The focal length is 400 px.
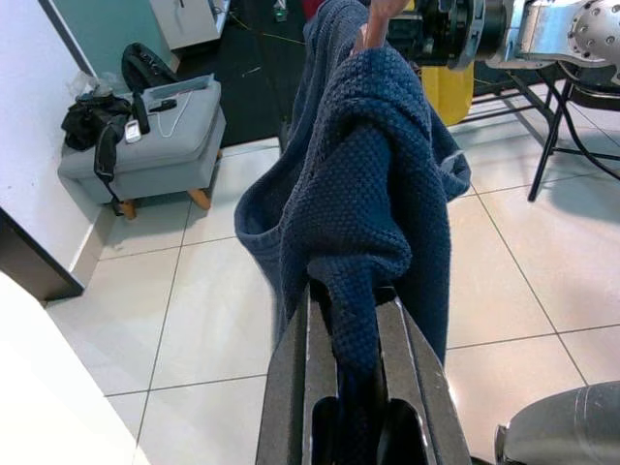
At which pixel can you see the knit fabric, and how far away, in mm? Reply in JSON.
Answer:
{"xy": [373, 184], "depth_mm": 83}

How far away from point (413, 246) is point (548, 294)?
117.5 cm

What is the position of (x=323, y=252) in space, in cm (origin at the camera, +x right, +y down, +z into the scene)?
(0.2, 0.4, 8.4)

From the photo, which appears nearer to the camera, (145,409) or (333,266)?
(333,266)

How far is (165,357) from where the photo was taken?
1.087 metres

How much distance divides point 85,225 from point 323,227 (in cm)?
149.4

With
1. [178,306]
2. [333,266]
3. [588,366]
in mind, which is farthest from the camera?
[178,306]

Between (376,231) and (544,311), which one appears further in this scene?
(544,311)

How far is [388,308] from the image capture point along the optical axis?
0.262ft

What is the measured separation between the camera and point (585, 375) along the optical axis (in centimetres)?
92.6

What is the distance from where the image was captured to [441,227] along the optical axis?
90 mm

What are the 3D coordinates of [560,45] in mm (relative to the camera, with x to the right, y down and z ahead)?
(212, -161, 336)

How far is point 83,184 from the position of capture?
52.04 inches

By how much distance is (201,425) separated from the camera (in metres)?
0.960

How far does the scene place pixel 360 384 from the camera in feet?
0.231

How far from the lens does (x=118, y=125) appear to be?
128.2cm

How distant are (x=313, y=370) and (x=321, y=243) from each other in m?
0.027

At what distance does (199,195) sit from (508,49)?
4.027ft
